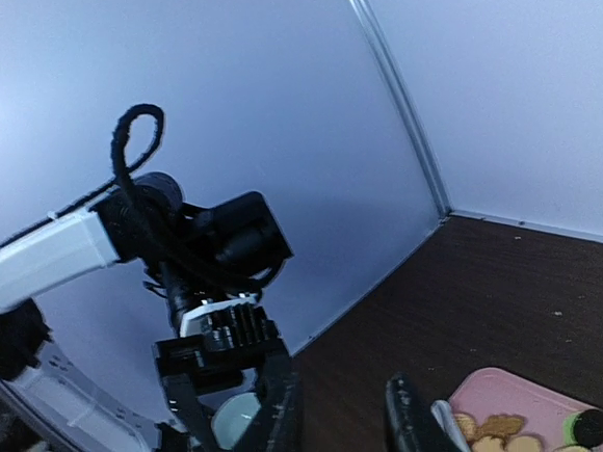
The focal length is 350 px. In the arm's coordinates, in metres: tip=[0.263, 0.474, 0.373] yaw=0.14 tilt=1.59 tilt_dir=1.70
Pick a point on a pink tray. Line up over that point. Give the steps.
Pink tray: pixel (491, 392)
Going straight down, the gripper lands: below the picture
Offset right in the picture ≈ 0.060 m
Offset up in the picture ≈ 0.198 m
Picture right, in the arm's axes = (cos(yaw), sin(yaw)) = (cos(0.14), sin(0.14)) = (0.990, 0.140)
Picture up, in the arm's axes = (-sin(yaw), cos(yaw)) = (-0.140, 0.990)
Move = offset right × picture right + offset up × picture up = 0.060 × (0.990, 0.140) + 0.198 × (-0.140, 0.990) = (0.032, 0.204) m
New position = tip + move = (0.263, 0.474) + (0.032, 0.204) = (0.295, 0.678) m
Distance to move = √(0.032² + 0.204²) = 0.206 m
Lined up already (within 0.02 m)? 0.206 ≥ 0.02, so no
